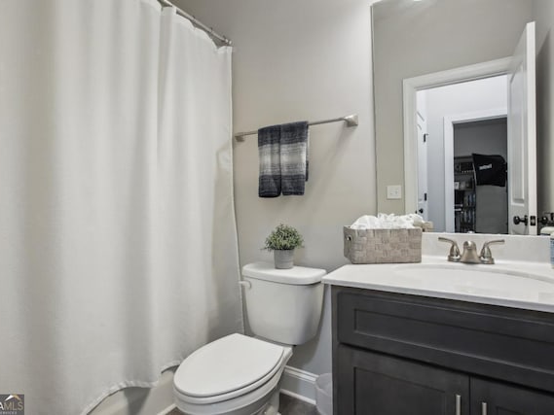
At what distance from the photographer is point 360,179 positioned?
1502 mm

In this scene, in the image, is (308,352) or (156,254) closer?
(156,254)

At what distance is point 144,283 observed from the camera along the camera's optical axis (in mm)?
1321

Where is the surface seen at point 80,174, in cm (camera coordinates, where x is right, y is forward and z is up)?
(-73, 112, 12)

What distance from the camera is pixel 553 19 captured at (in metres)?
1.13

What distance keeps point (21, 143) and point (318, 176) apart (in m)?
1.23

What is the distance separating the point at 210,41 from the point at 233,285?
4.67 feet

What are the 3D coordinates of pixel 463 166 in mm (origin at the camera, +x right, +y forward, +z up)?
(808, 1328, 177)

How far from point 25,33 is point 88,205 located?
602mm

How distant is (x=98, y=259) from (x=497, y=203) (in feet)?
5.35

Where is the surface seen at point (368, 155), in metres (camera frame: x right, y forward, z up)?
(0.44, 1.49, 0.26)

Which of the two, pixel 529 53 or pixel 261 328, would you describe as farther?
pixel 261 328

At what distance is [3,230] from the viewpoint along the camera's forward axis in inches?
37.9

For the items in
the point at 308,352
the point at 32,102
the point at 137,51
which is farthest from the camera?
the point at 308,352

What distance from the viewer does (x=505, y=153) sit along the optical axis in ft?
4.12

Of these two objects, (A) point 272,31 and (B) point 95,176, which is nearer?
(B) point 95,176

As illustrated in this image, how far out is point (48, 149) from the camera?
3.43 feet

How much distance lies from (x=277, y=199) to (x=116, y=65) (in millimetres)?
989

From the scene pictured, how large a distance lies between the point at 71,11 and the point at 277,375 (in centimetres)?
158

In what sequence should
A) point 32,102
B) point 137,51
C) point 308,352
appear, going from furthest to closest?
1. point 308,352
2. point 137,51
3. point 32,102

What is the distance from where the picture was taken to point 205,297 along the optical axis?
1.67m

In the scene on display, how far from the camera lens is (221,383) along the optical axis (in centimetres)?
109

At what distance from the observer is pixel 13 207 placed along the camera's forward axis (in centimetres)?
98
